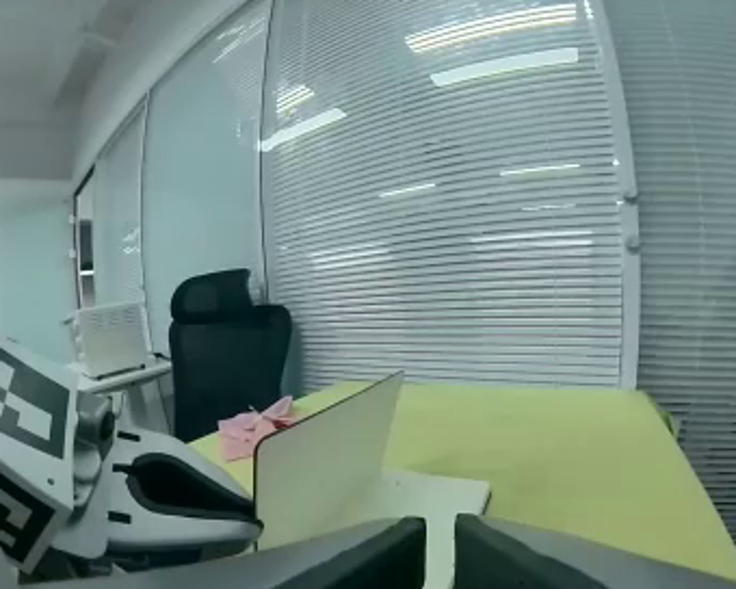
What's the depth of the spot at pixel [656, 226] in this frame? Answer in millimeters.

524 millimeters

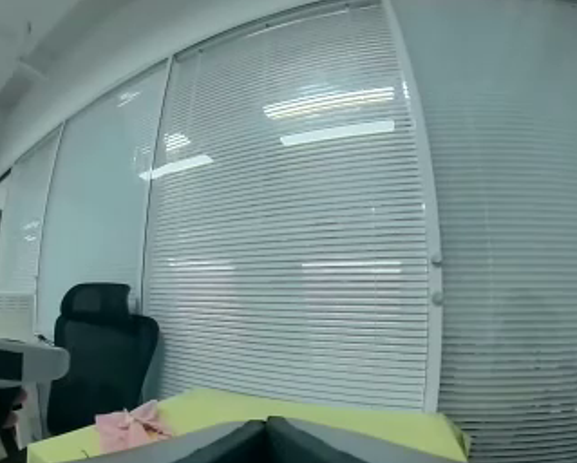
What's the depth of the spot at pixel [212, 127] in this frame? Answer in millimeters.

1102 millimeters

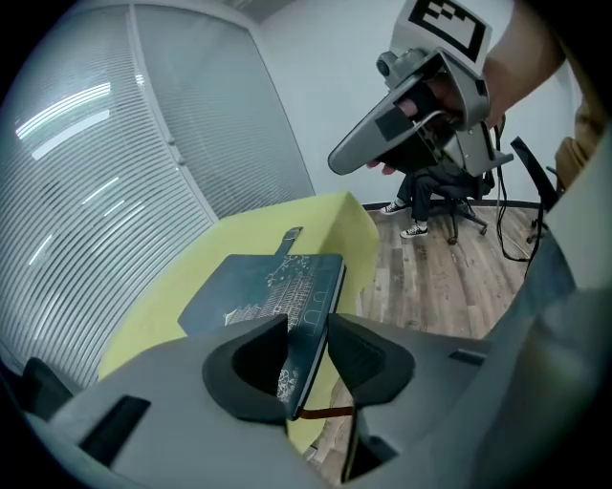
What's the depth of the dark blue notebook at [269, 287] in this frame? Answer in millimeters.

153 millimeters

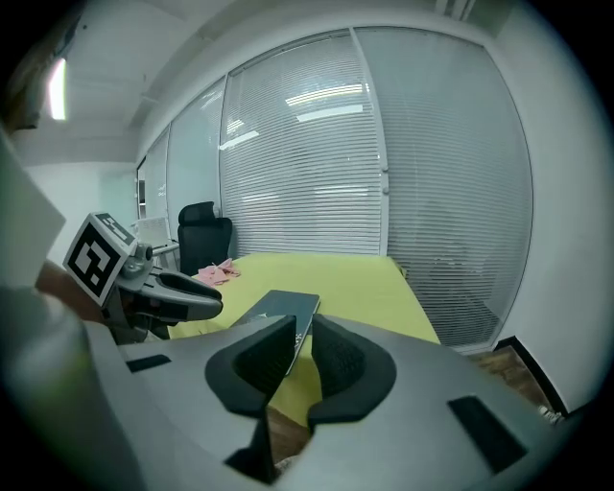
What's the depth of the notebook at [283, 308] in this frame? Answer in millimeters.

303 millimeters

